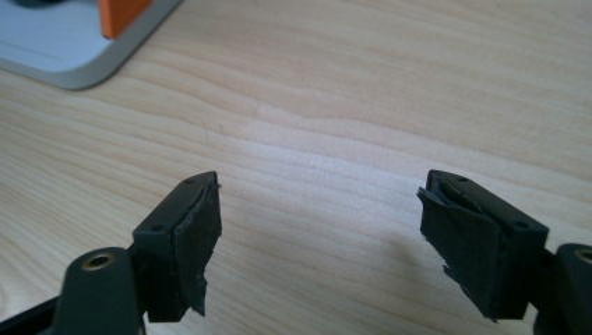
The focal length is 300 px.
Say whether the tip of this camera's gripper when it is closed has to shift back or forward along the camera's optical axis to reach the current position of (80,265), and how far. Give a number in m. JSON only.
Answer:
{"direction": "back", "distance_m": 0.053}

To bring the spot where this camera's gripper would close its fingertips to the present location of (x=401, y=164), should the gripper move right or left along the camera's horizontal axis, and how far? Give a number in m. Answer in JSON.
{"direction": "right", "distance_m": 0.038}

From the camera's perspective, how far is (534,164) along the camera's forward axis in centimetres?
12.8

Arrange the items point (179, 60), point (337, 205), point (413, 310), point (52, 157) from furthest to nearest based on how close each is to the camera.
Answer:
point (179, 60)
point (52, 157)
point (337, 205)
point (413, 310)

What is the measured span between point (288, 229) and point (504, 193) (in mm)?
90

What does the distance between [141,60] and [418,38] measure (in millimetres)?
159

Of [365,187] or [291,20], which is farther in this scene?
[291,20]

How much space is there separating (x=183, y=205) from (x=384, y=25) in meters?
0.159

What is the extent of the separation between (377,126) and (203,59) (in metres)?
0.106

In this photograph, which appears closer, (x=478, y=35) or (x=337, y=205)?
(x=337, y=205)

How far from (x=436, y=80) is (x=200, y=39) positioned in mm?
136

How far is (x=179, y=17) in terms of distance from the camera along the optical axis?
19.5 cm

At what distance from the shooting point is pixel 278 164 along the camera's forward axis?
0.137 m

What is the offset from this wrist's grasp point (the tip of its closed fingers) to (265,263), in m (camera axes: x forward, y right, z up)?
(0.004, -0.020, -0.030)

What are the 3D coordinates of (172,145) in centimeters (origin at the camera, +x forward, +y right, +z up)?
(14.7, -6.0, 1.0)

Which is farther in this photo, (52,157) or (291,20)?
(291,20)

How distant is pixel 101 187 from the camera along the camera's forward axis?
13.8 centimetres

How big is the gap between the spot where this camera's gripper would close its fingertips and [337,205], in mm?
18

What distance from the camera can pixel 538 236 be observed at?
0.061 m

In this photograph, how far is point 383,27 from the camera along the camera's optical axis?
175mm

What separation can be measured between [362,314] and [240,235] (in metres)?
0.054

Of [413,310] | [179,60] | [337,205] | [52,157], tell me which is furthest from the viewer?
[179,60]

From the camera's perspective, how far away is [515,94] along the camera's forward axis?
0.146 metres

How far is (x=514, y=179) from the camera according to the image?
0.412 ft

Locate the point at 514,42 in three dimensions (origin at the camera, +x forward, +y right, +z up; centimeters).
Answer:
(16.2, 11.8, 6.7)

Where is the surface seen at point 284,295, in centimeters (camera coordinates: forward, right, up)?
(11.1, -0.4, -4.7)

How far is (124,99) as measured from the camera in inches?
6.42
